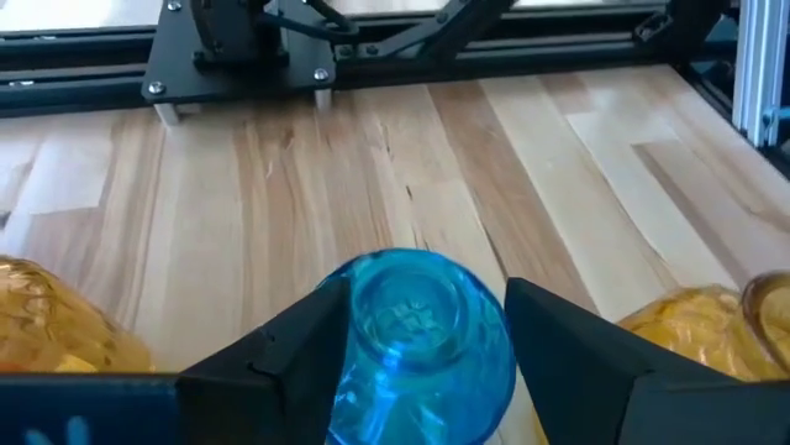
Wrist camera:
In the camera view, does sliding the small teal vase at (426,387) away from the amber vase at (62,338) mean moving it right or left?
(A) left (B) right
B
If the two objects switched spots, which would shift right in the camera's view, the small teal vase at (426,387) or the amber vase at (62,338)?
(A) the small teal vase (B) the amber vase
B
